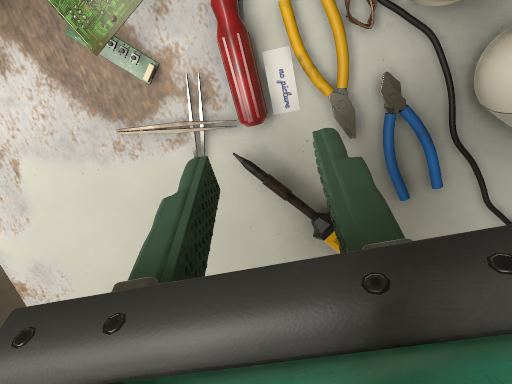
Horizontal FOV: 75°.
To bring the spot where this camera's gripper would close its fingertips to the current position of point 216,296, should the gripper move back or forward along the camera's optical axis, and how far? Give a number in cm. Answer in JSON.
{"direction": "back", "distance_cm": 8.8}

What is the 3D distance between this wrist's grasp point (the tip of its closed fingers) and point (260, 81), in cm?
13.1

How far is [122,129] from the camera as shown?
0.951 ft

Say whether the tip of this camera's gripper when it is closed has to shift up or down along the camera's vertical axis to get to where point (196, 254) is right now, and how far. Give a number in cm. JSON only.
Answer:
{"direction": "down", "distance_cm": 3.5}

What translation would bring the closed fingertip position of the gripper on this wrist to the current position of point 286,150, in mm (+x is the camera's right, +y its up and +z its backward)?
(23, 23, -137)

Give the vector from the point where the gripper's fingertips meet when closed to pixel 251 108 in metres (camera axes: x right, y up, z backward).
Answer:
(-0.007, 0.051, -0.105)

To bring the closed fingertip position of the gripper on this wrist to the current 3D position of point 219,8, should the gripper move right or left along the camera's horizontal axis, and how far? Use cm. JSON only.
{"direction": "left", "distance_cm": 3.0}

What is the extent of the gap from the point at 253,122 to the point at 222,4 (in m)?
0.085

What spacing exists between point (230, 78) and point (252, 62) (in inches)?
0.81

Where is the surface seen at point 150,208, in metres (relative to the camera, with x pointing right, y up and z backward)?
(-0.102, -0.016, -0.320)

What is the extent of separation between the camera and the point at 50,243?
0.343 meters

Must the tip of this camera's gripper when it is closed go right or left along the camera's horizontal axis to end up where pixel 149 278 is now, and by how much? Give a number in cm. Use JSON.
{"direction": "left", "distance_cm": 3.2}

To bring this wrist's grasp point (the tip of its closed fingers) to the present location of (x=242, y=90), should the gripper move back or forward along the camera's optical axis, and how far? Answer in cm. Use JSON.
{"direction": "forward", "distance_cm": 10.1}

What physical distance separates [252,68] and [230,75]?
0.018 meters

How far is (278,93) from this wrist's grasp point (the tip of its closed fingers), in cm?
13.8

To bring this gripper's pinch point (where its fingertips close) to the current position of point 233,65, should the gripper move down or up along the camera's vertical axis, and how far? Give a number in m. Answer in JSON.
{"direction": "up", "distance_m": 0.081}

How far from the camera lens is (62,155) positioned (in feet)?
1.008

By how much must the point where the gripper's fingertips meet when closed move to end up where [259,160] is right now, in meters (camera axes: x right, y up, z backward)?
(0.000, 0.014, -0.142)

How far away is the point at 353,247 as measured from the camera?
0.083 meters

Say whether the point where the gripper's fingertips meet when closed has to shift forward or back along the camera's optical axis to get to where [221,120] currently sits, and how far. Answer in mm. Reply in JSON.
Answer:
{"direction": "forward", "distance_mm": 127}
